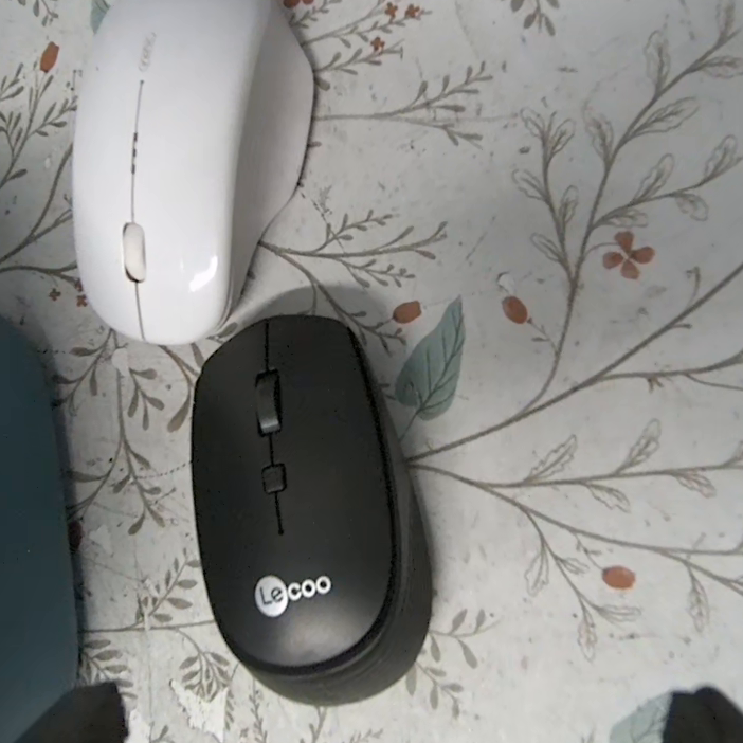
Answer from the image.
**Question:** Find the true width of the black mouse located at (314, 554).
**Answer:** Somewhere near 5.9 cm.

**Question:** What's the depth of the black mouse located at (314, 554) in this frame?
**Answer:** Depth: 17.8 cm.

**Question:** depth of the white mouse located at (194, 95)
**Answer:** About 19.8 cm.

